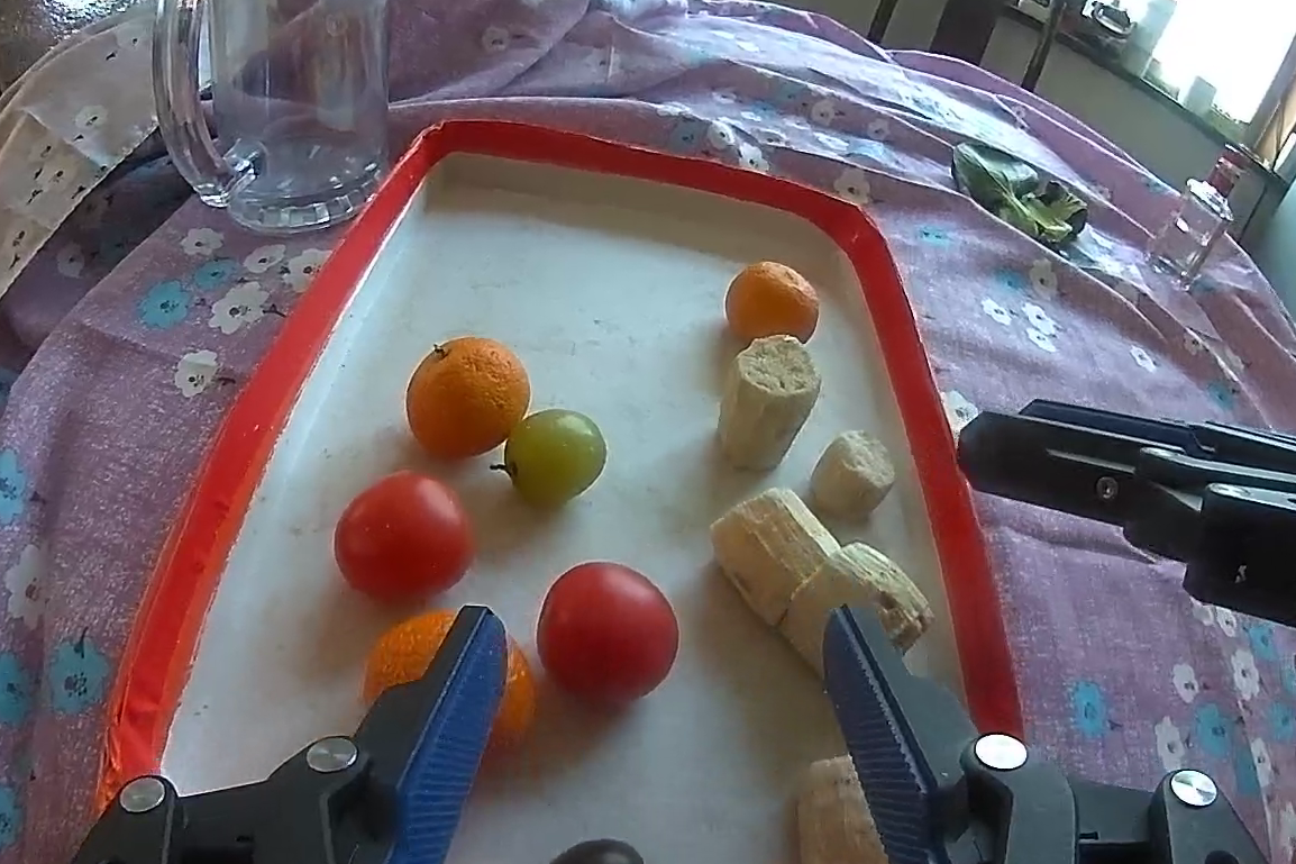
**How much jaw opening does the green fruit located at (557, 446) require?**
2.8 centimetres

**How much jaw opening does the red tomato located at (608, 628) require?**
3.2 centimetres

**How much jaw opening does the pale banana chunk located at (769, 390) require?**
2.6 centimetres

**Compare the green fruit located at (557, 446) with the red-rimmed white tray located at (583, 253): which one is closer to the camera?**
the green fruit

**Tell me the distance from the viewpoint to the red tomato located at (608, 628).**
14.7 centimetres

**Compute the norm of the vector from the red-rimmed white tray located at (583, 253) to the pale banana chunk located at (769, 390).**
11.9 centimetres

